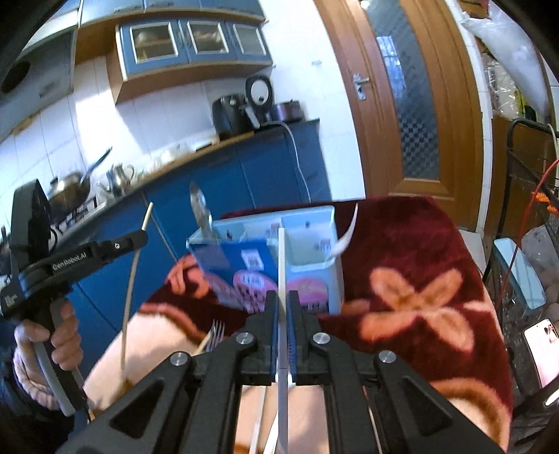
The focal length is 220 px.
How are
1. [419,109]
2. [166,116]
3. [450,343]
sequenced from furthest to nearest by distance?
[166,116], [419,109], [450,343]

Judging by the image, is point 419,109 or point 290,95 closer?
point 419,109

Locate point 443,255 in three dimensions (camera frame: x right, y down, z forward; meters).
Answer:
(0.248, 0.019, 0.256)

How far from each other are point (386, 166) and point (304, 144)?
56.6cm

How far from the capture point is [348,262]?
0.32 m

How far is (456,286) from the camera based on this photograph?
0.21 meters

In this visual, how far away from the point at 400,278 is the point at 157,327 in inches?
15.21

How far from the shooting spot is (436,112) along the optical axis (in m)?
0.83

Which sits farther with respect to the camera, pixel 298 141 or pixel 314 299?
pixel 298 141

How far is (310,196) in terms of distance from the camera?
143.8 centimetres

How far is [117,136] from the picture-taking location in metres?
0.83

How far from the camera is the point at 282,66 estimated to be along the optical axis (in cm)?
119.8

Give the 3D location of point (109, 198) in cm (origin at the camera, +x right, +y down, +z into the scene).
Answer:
(-91.9, -23.6, 86.6)

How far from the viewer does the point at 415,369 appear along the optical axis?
0.15m

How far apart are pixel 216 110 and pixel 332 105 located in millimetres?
767

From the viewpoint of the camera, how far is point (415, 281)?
24.8 cm

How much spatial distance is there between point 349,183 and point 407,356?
1.51 metres
